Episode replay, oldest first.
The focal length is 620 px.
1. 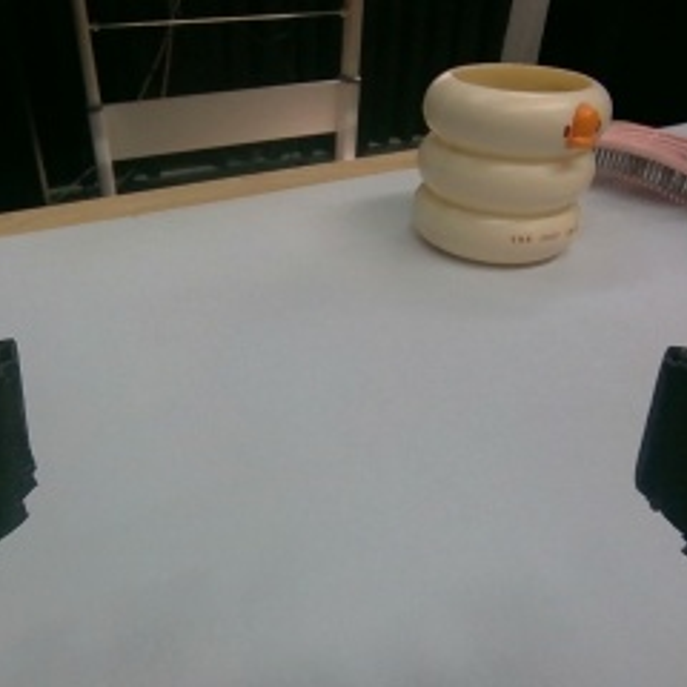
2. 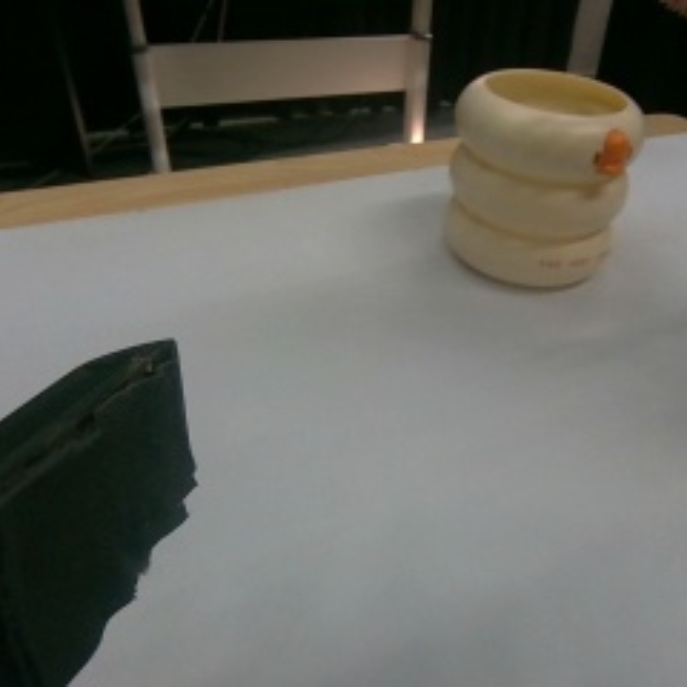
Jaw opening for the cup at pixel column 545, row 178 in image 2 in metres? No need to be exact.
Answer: 0.10 m.
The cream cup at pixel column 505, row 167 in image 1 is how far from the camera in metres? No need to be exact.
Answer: 0.34 m.
